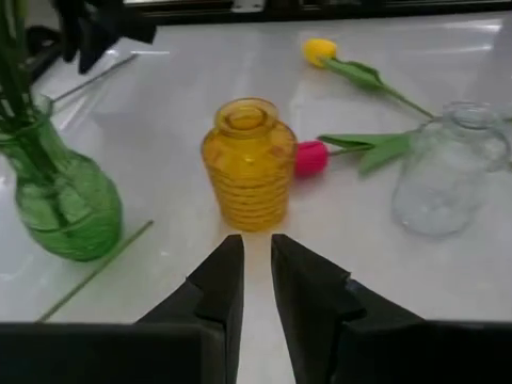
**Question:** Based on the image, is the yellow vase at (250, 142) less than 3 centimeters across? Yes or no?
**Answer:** No.

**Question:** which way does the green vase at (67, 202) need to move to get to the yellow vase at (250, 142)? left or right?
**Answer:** Right.

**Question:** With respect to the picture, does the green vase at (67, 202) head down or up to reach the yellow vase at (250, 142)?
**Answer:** Up.

